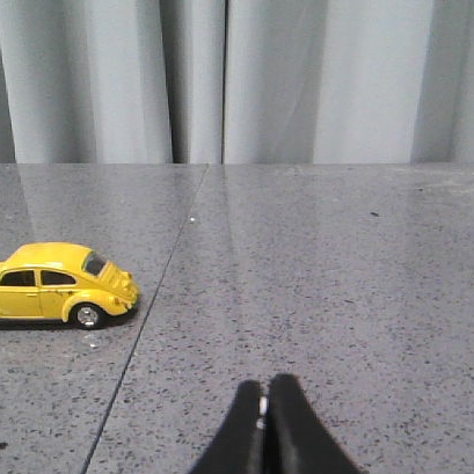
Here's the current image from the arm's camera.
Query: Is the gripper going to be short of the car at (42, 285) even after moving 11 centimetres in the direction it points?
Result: Yes
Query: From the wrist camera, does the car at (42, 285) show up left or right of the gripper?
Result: Left
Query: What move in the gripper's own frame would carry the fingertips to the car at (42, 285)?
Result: 12.7 centimetres left / 5.2 centimetres down / 19.6 centimetres forward
